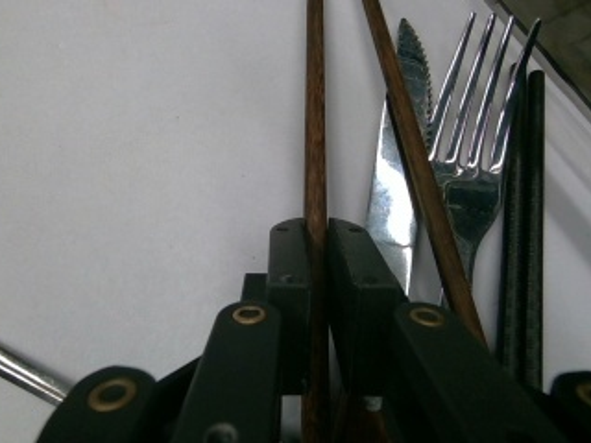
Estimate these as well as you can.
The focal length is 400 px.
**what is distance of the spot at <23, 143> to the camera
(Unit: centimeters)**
12 cm

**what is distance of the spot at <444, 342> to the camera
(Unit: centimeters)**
6 cm

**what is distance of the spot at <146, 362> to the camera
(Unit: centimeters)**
10 cm

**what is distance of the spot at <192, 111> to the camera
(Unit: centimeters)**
12 cm

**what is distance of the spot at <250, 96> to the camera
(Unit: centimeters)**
13 cm

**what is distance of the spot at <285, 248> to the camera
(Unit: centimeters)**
8 cm

